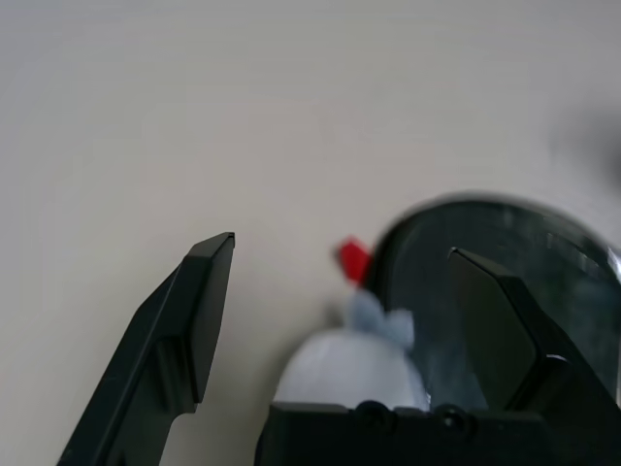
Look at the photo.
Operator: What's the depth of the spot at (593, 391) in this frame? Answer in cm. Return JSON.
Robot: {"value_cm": 7.0}
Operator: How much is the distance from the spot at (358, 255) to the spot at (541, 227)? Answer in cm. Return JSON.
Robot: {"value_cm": 13.5}
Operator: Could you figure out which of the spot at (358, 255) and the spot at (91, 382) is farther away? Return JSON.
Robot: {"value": "spot at (358, 255)"}
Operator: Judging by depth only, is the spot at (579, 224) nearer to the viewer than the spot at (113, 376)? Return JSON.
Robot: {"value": false}
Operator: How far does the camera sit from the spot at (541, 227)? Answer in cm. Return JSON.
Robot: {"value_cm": 26.3}
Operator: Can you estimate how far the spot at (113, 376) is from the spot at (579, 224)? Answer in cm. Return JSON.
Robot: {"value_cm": 30.6}
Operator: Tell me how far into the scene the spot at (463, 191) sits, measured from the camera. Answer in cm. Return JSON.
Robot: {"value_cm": 27.4}
